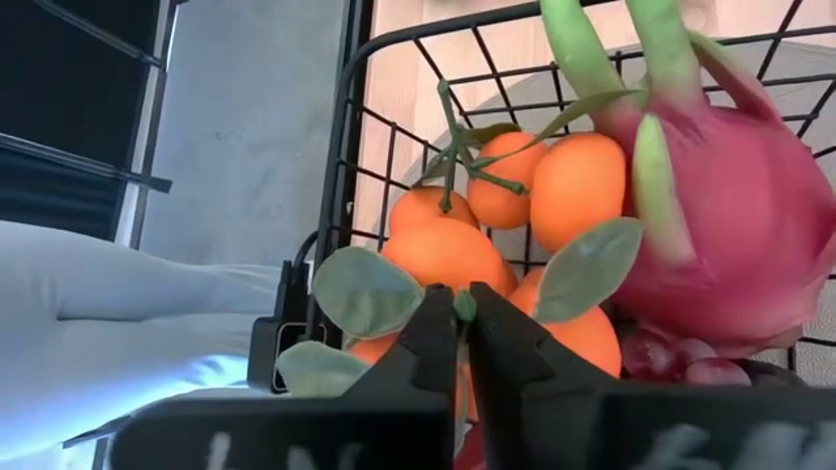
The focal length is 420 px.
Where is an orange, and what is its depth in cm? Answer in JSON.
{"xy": [581, 169], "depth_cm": 13.9}
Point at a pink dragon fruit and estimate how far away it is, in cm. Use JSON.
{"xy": [733, 204], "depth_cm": 13.3}
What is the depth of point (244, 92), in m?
1.65
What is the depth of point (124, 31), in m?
1.76
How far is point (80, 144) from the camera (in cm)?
159.2
